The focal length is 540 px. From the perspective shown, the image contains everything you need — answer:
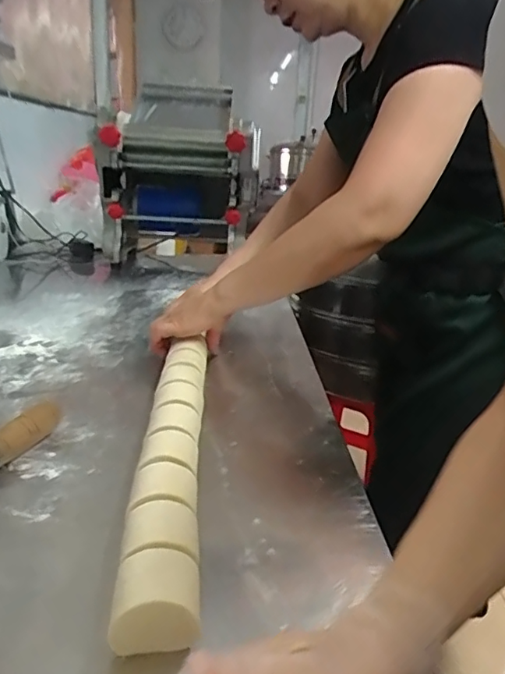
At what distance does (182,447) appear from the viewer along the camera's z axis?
484 millimetres

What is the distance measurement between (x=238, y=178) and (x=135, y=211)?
27.9cm

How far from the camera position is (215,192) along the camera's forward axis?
143.5cm

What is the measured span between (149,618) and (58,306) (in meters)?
0.765

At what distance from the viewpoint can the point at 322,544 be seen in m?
0.430

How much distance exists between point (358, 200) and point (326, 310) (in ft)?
2.564

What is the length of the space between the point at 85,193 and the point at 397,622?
6.169 ft

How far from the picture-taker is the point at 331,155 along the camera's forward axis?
3.106 ft

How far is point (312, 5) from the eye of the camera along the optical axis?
73.5cm

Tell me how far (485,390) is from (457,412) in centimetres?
5.0

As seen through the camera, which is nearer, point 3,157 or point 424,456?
point 424,456

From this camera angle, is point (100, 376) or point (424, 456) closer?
point (100, 376)

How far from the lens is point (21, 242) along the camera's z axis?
1.341 meters

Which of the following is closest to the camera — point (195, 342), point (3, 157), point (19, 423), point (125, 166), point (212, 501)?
point (212, 501)

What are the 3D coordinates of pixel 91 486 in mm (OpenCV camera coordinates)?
(-145, 134, 482)

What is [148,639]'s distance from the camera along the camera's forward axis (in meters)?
0.317

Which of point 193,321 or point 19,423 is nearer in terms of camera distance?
point 19,423

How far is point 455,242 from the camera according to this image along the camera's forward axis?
76.5 centimetres

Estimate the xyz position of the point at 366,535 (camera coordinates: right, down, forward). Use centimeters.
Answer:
(9.4, 16.3, 44.0)

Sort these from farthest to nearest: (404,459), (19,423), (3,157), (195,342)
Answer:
1. (3,157)
2. (404,459)
3. (195,342)
4. (19,423)

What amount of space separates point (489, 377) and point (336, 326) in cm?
64.8

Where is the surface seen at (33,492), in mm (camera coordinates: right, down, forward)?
(-190, 135, 466)

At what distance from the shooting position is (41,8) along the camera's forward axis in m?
1.891
